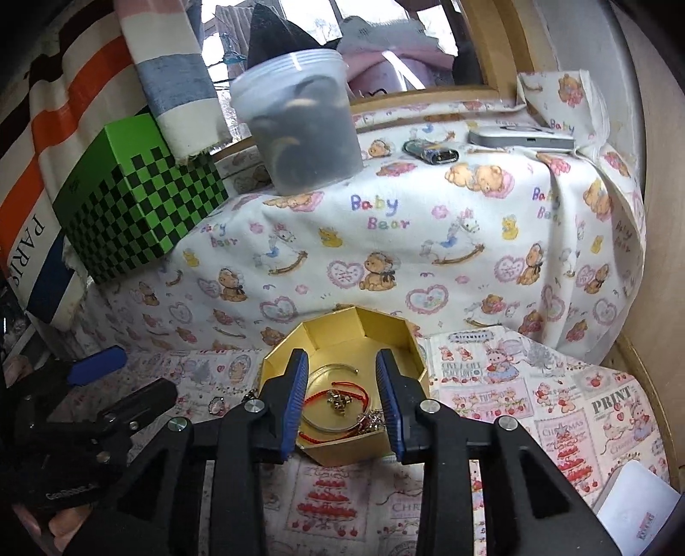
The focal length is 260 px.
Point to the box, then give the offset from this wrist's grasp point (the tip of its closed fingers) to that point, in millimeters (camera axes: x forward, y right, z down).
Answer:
[355,317], offset (99, 10, -11)

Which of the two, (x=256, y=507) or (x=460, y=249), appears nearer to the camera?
(x=256, y=507)

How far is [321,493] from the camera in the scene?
5.33 inches

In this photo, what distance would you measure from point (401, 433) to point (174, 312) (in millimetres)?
287

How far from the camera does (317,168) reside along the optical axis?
17.3cm

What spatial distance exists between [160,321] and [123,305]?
0.238ft

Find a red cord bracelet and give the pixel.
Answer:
[338,396]

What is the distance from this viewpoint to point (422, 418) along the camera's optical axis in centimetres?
7.3

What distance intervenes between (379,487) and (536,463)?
11.9 centimetres

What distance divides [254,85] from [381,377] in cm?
19.5

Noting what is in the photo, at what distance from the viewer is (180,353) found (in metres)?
0.297

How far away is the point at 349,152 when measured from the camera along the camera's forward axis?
0.177 m

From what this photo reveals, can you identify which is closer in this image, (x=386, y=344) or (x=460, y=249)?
(x=460, y=249)

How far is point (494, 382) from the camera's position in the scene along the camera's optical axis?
16.8 cm

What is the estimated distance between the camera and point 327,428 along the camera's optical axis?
0.172m

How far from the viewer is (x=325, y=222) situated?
0.174 metres

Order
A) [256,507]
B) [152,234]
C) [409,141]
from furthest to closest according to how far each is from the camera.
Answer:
[409,141] > [152,234] > [256,507]

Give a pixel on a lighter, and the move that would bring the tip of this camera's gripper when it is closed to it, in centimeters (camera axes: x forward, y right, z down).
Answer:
[433, 154], offset (2.8, 6.1, -12.9)

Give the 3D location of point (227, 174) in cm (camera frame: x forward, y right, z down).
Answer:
(26.9, -13.6, -13.4)

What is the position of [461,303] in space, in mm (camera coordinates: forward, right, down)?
(207, 101, 13)
